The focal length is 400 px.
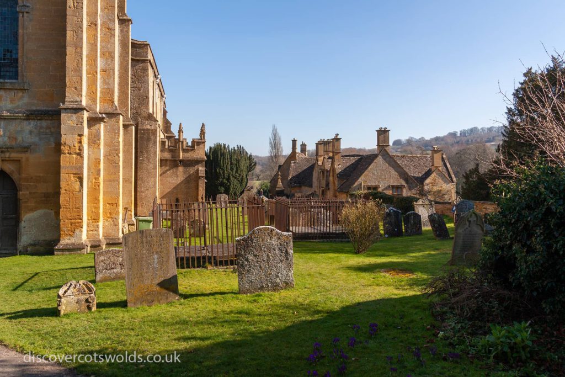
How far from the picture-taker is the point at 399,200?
1001 inches

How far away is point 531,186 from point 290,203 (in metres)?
12.6

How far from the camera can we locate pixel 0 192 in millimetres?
14688

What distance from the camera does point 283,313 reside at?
7242 mm

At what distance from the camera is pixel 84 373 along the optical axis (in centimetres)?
516

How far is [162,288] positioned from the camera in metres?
7.98

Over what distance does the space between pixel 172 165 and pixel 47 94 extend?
15.4m

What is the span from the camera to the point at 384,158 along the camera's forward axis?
3509 centimetres

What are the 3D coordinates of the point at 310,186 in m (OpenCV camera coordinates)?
(3.35, -0.19, 46.88)

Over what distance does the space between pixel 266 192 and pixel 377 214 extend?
135ft

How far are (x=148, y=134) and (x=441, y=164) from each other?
26589 mm

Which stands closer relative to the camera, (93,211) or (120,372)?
(120,372)

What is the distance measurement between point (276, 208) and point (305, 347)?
1266cm

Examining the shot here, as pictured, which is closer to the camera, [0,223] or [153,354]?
[153,354]

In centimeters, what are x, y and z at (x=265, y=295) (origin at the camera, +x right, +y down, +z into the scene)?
(-35, 224, 834)

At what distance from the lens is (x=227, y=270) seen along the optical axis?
36.2 ft

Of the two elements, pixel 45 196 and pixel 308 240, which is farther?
pixel 308 240

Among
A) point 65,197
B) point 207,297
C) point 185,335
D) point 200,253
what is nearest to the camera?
point 185,335

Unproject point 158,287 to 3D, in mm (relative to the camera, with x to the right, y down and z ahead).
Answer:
(-2477, 1975, 7961)

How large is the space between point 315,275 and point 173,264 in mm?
3814

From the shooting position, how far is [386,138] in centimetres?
3522

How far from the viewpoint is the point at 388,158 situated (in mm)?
35219

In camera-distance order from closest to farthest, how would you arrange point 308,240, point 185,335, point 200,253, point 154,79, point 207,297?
point 185,335 < point 207,297 < point 200,253 < point 308,240 < point 154,79
